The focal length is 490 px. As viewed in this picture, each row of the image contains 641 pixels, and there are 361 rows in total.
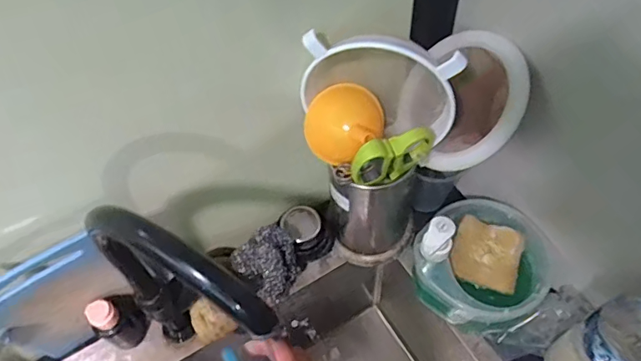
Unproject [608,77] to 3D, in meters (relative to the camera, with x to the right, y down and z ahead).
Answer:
(0.238, -0.085, 0.408)

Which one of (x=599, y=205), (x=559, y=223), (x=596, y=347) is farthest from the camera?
(x=559, y=223)

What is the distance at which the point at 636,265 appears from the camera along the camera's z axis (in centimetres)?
48.0

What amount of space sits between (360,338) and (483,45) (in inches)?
19.07

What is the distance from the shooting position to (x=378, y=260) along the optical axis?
62.7cm

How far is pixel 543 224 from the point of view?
567 millimetres

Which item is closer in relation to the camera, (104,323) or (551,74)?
(551,74)

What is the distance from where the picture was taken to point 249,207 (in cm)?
62.7

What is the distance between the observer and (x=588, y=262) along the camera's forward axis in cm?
53.3

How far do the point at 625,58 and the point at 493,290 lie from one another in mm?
279

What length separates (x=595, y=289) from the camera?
21.24 inches

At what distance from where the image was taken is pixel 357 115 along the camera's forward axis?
500 mm

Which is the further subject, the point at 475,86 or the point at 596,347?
the point at 475,86

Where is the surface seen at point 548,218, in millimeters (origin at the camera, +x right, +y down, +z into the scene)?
(258, 43, 558)

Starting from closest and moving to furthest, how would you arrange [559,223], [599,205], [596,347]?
[596,347], [599,205], [559,223]

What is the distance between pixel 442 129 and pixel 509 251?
0.191m

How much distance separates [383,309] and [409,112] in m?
0.390

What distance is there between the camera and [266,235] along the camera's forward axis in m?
0.569

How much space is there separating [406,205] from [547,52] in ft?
0.860

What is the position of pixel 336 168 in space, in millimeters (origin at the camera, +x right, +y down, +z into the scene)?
(17, -13, 514)

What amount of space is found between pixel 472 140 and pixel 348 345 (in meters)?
0.415

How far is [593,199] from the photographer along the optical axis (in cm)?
49.2

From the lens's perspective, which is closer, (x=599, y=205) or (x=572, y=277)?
(x=599, y=205)
